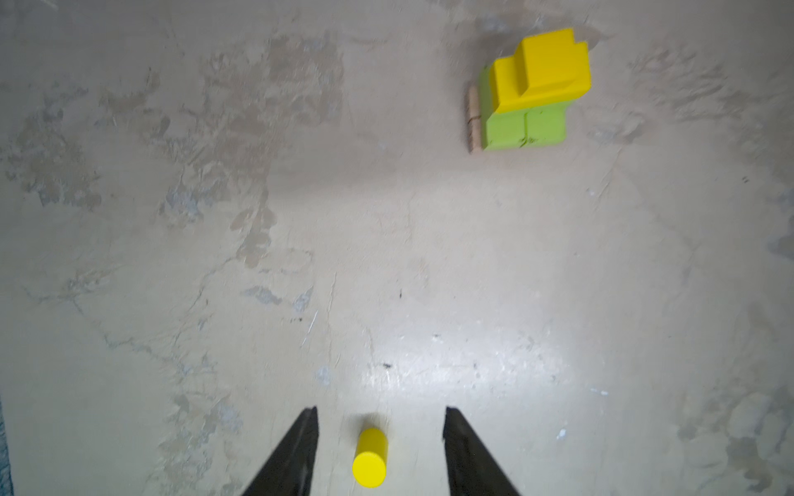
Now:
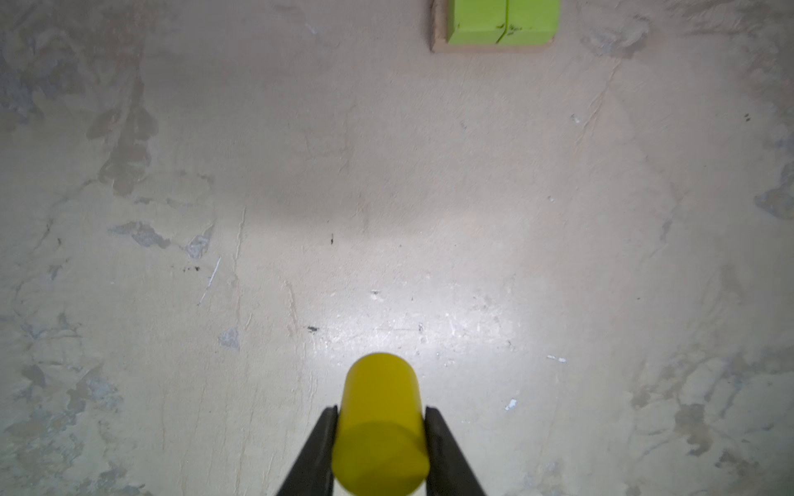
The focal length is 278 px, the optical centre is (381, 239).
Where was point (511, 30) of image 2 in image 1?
[530, 141]
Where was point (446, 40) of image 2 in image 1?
[481, 148]
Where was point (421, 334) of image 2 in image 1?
[475, 369]
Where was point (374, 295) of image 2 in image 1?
[435, 337]
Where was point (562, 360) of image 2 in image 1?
[604, 393]
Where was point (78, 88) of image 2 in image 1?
[226, 197]
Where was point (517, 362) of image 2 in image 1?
[563, 395]
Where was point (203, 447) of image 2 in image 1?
hidden
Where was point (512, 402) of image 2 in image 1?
[562, 432]
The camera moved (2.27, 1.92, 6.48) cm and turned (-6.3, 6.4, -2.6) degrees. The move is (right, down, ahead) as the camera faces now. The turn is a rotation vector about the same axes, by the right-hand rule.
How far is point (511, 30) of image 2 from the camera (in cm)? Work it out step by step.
Match in image 1: (530, 141)
Lens distortion: small, but non-square pixels can throw off triangulation
Depth ≈ 15.8 cm
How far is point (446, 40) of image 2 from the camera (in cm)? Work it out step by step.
Match in image 1: (481, 148)
Lens distortion: small, but non-square pixels can throw off triangulation
Depth ≈ 17.1 cm
